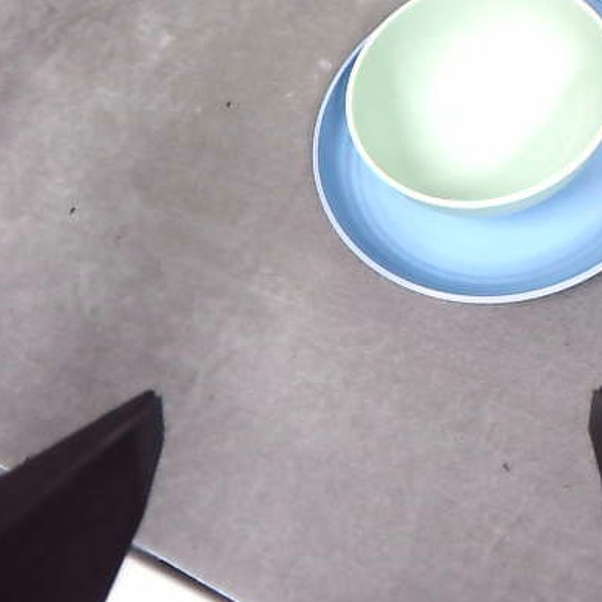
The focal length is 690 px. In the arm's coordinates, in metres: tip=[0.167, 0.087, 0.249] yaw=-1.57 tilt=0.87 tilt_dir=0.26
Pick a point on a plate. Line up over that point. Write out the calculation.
Plate: at (573, 238)
Spot straight below the gripper: (519, 526)
Error right in the image ≈ 0.040 m
Error up in the image ≈ 0.138 m
Image right, in the arm's axes = (cos(yaw), sin(yaw)) = (cos(-1.57), sin(-1.57)) = (0.001, -1.000)
Image up, in the arm's axes = (-sin(yaw), cos(yaw)) = (1.000, 0.001)
Move = error right × image right + error up × image up = 0.040 × (0.001, -1.000) + 0.138 × (1.000, 0.001) = (0.138, -0.040) m
Goal = tip + move = (0.167, 0.087) + (0.138, -0.040) = (0.305, 0.047) m
Distance to move = √(0.138² + (-0.040)²) = 0.144 m
Lined up already (within 0.02 m)? 0.144 ≥ 0.02, so no
